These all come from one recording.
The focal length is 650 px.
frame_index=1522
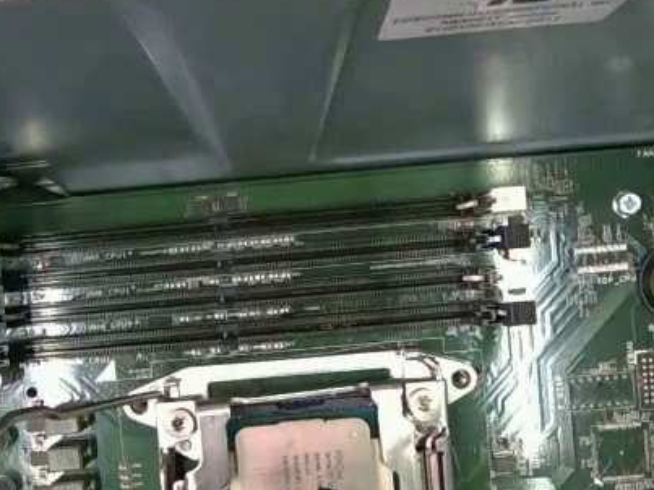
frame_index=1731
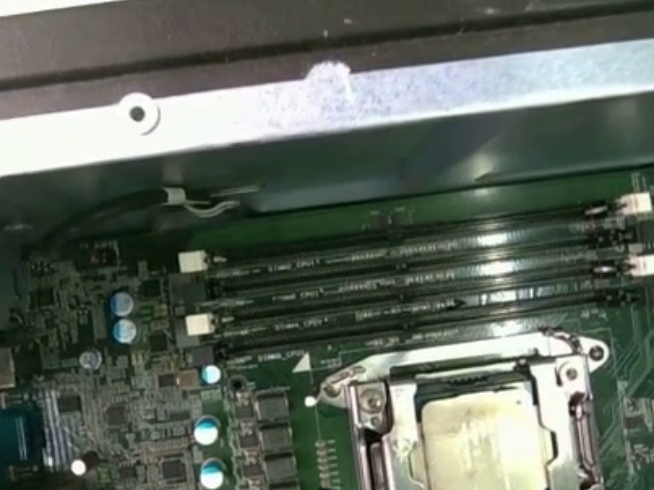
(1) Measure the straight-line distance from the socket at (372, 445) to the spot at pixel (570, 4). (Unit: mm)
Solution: 171 mm
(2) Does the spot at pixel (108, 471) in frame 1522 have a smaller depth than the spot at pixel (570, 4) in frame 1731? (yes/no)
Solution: no
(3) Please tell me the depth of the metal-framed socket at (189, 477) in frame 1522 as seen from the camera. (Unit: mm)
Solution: 175 mm
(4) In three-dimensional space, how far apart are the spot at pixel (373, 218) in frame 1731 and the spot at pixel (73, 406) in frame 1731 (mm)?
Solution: 124 mm
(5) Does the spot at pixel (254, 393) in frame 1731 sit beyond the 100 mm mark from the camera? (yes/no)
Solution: yes
